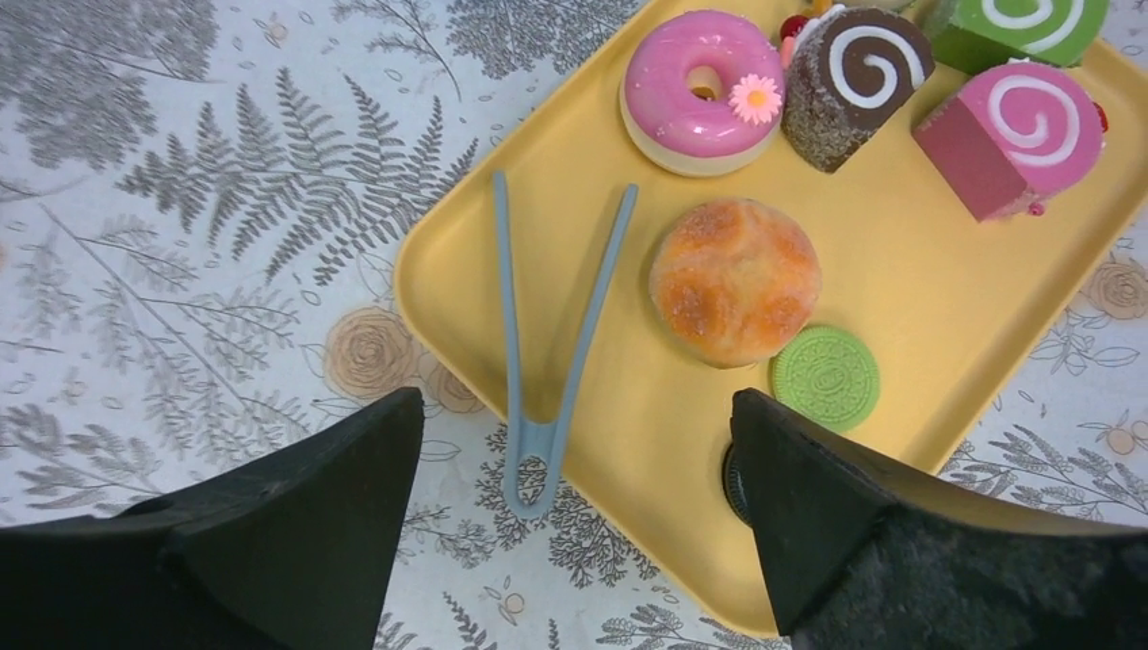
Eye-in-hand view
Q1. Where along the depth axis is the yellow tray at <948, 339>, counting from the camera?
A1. The distance from the camera to the yellow tray at <948, 339> is 24.9 centimeters.

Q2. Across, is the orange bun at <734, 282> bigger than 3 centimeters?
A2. Yes

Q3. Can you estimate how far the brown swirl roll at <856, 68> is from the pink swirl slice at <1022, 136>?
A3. The pink swirl slice at <1022, 136> and the brown swirl roll at <856, 68> are 7.1 centimeters apart.

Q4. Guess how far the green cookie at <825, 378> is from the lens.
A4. The green cookie at <825, 378> has a depth from the camera of 23.7 centimeters.

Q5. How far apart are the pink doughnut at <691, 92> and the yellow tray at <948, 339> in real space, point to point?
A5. Between the pink doughnut at <691, 92> and the yellow tray at <948, 339>, the distance is 15.1 centimeters.

